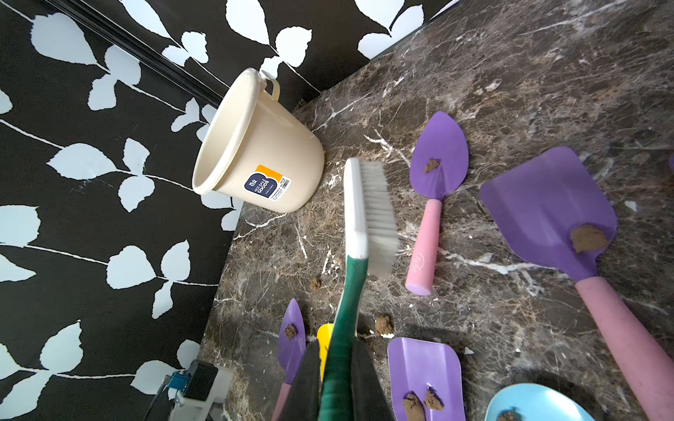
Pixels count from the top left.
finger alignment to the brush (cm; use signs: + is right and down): (+1.9, -2.5)
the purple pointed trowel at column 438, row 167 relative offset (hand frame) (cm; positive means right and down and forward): (+12.8, -0.8, +22.5)
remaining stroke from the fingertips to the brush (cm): 4.8
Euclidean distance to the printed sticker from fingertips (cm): 33.8
